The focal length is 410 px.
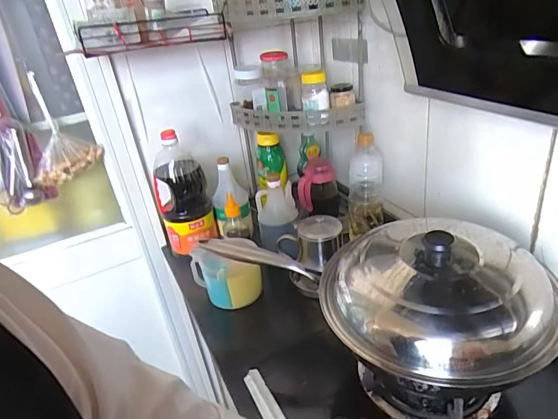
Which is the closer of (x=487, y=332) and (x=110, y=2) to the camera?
(x=487, y=332)

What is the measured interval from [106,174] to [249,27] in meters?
0.474

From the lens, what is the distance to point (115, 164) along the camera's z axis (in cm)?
98.7

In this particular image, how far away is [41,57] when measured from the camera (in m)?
0.874

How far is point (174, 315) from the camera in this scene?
1072 mm

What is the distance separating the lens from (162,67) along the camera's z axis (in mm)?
853

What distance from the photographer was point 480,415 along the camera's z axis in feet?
1.766

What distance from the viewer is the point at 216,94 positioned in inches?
36.46

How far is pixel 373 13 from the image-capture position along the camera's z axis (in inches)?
30.60

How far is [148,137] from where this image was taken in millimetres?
965

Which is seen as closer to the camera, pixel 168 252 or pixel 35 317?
pixel 35 317

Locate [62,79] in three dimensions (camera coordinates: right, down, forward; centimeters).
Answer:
(-45.4, -27.4, 90.1)

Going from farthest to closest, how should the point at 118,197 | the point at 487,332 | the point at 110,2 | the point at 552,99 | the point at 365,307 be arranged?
1. the point at 118,197
2. the point at 110,2
3. the point at 552,99
4. the point at 365,307
5. the point at 487,332

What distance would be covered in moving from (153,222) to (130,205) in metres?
0.067

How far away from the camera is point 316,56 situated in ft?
3.603

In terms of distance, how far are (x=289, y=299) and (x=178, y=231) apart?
30.8 centimetres

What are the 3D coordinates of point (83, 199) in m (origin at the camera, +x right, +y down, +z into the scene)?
(-0.454, -0.023, 0.999)

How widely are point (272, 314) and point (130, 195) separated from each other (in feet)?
1.473

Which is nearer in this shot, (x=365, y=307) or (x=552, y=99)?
(x=365, y=307)

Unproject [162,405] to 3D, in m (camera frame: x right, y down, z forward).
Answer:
(-0.097, 0.165, 0.354)

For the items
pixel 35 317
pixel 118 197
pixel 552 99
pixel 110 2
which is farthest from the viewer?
pixel 118 197

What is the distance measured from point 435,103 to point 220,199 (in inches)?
19.97

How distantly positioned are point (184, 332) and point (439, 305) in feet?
2.555
